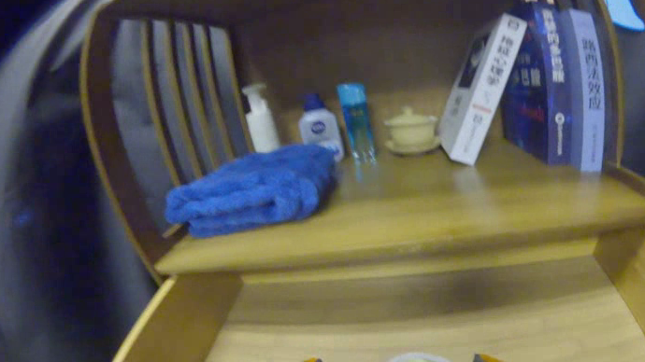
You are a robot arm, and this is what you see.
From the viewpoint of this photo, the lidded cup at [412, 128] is 43.4 cm away.
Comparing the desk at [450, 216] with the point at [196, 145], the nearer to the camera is the desk at [450, 216].
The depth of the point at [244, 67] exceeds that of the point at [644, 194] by 36.1 cm.
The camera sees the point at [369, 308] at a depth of 31.1 cm.
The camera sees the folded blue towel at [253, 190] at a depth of 29.5 cm.
